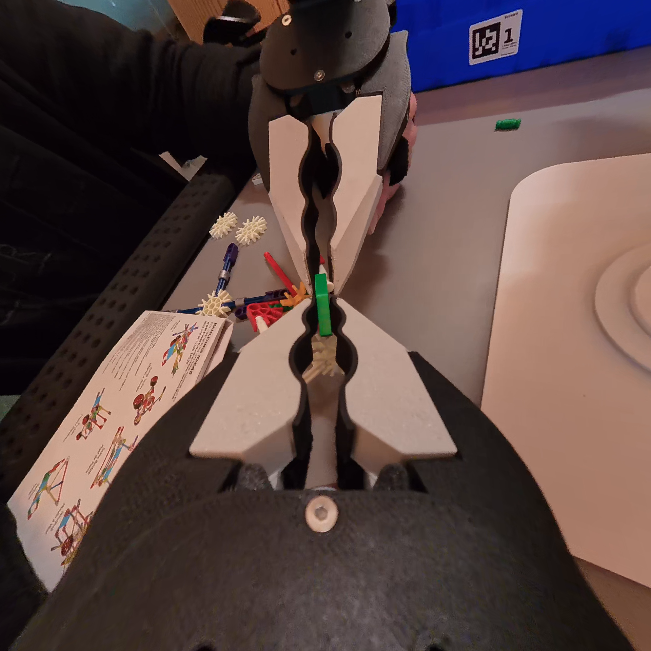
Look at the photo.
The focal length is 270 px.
**Which lies at a shorter distance from the camera: the green flat connector at (322, 304) or the blue bin at (581, 38)?**
the green flat connector

**Which lies at a shorter distance from the camera: the red rod at (278, 269) or pixel (71, 115)?**
the red rod at (278, 269)

**Which lies at a shorter distance from the camera: pixel (359, 369) or the cream snowflake connector at (324, 355)?**
pixel (359, 369)

**Which lies at a shorter distance from the camera: pixel (537, 347) or pixel (477, 13)?**
pixel (537, 347)

**Which lies at a shorter distance from the camera: pixel (452, 40) or pixel (587, 154)?**
pixel (587, 154)

